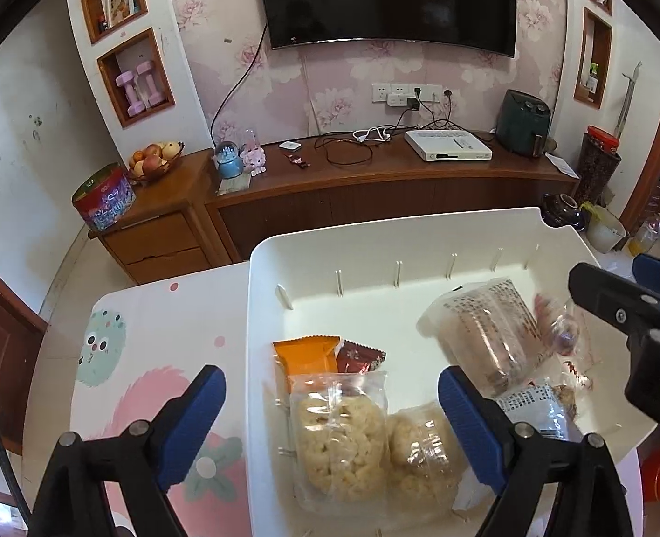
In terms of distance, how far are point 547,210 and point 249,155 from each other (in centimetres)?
126.3

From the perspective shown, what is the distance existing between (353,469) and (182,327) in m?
0.240

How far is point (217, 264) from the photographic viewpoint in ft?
3.575

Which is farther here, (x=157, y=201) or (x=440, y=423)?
(x=157, y=201)

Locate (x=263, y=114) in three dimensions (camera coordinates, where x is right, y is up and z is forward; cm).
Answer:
(-29.8, 70.1, 114.1)

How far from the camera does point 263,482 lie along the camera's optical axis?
13.0 centimetres

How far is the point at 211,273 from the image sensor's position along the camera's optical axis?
340 millimetres

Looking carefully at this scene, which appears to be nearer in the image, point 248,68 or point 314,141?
point 248,68

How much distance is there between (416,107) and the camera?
3.635 feet

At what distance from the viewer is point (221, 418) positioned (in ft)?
0.733

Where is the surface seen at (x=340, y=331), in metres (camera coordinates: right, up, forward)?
(0.010, -0.059, 0.269)

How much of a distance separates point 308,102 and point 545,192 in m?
1.190

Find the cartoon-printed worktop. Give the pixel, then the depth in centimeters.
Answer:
(153,348), 27.7 centimeters

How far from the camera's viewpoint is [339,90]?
1094mm

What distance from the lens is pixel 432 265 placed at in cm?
28.1

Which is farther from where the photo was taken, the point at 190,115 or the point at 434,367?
the point at 190,115

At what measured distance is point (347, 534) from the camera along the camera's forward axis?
0.148m

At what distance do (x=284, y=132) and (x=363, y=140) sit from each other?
37.0 centimetres
